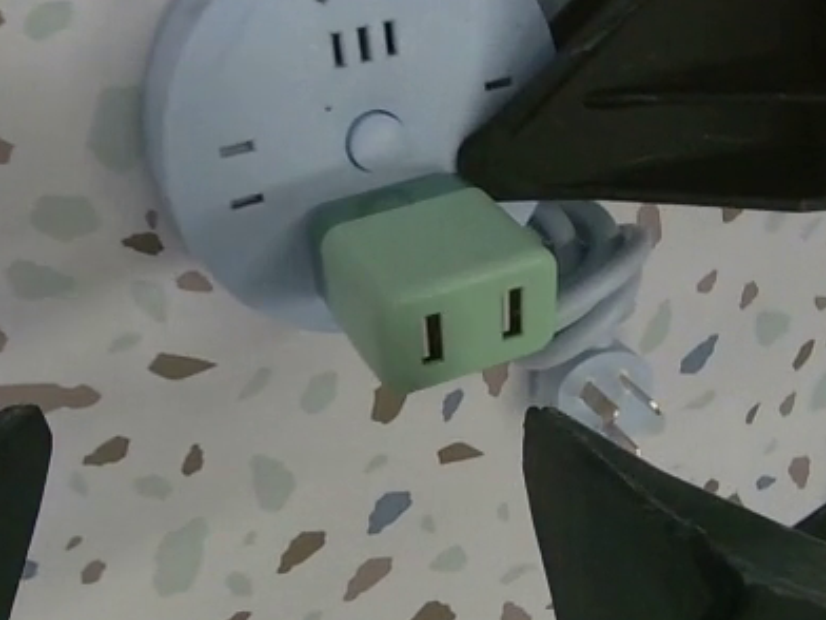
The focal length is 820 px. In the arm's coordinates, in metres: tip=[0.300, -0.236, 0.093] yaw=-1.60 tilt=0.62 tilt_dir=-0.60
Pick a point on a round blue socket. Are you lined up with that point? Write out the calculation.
Round blue socket: pixel (272, 91)
Where the gripper would land if it went straight down: (182, 285)
Error right in the image ≈ 0.014 m
Error up in the image ≈ 0.053 m
Image right, in the arm's axes = (cos(yaw), sin(yaw)) = (cos(-1.60), sin(-1.60)) = (-0.029, -1.000)
Image up, in the arm's axes = (-sin(yaw), cos(yaw)) = (1.000, -0.029)
Move = error right × image right + error up × image up = 0.014 × (-0.029, -1.000) + 0.053 × (1.000, -0.029) = (0.053, -0.016) m
Goal = tip + move = (0.300, -0.236) + (0.053, -0.016) = (0.353, -0.252) m
Length of the move = √(0.053² + (-0.016)²) = 0.055 m
Lined up (within 0.02 m)? 0.055 ≥ 0.02, so no
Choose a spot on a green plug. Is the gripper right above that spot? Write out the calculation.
Green plug: pixel (441, 292)
Where the gripper would land if it went straight down: (182, 285)
Error right in the image ≈ 0.034 m
Error up in the image ≈ 0.019 m
Image right, in the arm's axes = (cos(yaw), sin(yaw)) = (cos(-1.60), sin(-1.60)) = (-0.029, -1.000)
Image up, in the arm's axes = (-sin(yaw), cos(yaw)) = (1.000, -0.029)
Move = error right × image right + error up × image up = 0.034 × (-0.029, -1.000) + 0.019 × (1.000, -0.029) = (0.018, -0.035) m
Goal = tip + move = (0.300, -0.236) + (0.018, -0.035) = (0.318, -0.271) m
Length of the move = √(0.018² + (-0.035)²) = 0.039 m
Lined up (within 0.02 m)? 0.039 ≥ 0.02, so no
